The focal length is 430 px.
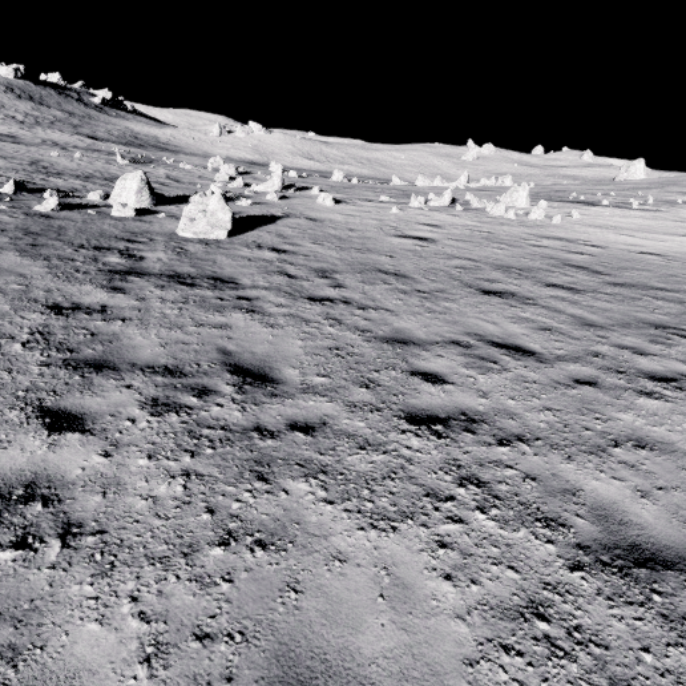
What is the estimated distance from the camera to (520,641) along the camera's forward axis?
8.77 feet

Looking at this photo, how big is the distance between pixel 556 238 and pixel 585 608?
15.9 meters

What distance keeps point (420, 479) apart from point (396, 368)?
7.06 feet

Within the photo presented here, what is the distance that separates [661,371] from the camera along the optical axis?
640cm

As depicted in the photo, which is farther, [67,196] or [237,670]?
[67,196]

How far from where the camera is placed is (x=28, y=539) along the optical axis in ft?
10.3

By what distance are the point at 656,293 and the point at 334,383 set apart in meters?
9.75

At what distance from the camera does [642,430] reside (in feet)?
16.0

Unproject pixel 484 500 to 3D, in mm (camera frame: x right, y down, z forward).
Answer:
(1253, 1374, 3725)

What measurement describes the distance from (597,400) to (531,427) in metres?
1.39

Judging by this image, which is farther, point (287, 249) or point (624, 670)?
point (287, 249)

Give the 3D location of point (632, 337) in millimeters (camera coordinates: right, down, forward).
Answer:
(5448, -121, 7644)

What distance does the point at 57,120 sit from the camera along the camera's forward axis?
6433cm

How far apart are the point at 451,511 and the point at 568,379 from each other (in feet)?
11.3

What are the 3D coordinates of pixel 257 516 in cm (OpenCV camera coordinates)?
(-65, 134, 344)

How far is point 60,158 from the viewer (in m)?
29.8

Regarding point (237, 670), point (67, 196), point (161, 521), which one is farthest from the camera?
point (67, 196)

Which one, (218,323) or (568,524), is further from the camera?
(218,323)

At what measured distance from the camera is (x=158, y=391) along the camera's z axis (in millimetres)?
4949

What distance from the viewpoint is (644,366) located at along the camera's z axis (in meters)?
6.53

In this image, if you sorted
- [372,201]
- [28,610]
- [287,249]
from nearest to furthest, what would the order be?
1. [28,610]
2. [287,249]
3. [372,201]

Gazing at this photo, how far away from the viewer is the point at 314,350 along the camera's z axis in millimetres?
6233

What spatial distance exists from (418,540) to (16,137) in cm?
5191
